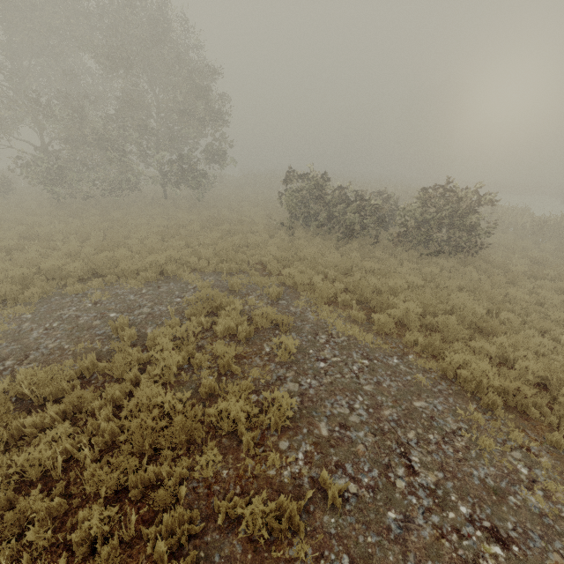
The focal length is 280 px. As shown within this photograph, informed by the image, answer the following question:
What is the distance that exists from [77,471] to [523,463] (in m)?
6.92

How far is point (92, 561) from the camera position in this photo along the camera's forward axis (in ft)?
10.6

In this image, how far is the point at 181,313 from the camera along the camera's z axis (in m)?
8.16

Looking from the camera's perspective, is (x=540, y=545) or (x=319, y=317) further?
(x=319, y=317)

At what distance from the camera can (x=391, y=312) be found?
803 cm

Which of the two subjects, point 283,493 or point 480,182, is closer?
point 283,493

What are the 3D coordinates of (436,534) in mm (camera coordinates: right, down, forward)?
(1998, 3261, 3643)

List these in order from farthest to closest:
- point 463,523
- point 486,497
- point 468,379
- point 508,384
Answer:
point 468,379 → point 508,384 → point 486,497 → point 463,523

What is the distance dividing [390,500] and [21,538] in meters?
4.70

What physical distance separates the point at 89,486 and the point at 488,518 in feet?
17.9

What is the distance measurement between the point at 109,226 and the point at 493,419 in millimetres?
17645

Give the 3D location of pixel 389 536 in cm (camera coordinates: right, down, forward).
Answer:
(137, 325, 360)

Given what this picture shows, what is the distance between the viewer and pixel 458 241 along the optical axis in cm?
1284

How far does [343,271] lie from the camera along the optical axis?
1127 centimetres

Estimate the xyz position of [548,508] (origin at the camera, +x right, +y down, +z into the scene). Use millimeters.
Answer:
(3776, 3202, 3994)

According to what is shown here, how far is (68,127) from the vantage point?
58.5ft

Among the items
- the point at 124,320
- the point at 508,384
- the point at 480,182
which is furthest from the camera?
the point at 480,182

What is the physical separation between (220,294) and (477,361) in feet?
22.4

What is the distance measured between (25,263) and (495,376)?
14056 mm

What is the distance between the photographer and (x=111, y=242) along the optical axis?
12375 millimetres

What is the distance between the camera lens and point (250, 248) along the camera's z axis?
13.3m

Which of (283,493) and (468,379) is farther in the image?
(468,379)
